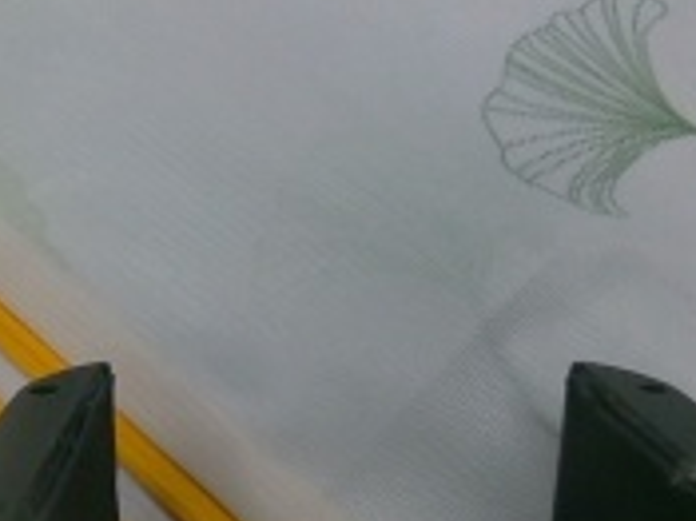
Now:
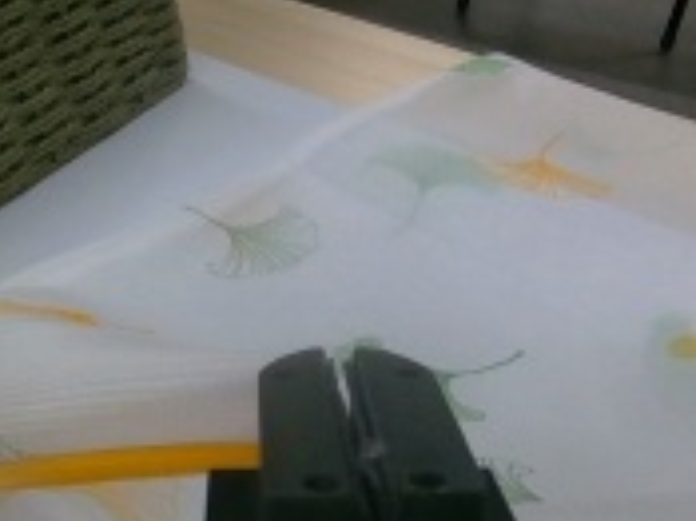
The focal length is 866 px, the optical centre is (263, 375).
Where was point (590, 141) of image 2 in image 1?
out of view
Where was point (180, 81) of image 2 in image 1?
out of view
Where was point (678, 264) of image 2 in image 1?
out of view
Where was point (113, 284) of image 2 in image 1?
out of view
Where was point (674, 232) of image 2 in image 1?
out of view
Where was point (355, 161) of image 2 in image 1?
out of view
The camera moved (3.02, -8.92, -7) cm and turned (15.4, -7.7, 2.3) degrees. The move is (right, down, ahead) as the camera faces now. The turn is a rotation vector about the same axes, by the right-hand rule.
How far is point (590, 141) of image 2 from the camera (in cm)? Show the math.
In image 1: out of view, so can't triangulate
Depth by eye ≈ 36.1 cm
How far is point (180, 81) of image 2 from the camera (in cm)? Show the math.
In image 1: out of view, so can't triangulate
Depth by eye ≈ 42.0 cm
